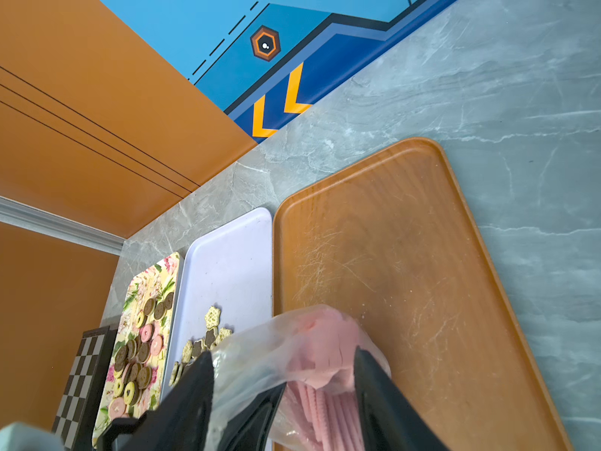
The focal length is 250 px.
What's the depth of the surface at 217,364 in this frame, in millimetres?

139 mm

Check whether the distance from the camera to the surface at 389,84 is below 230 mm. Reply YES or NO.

NO

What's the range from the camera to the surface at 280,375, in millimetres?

141 mm

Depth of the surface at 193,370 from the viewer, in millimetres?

80 mm

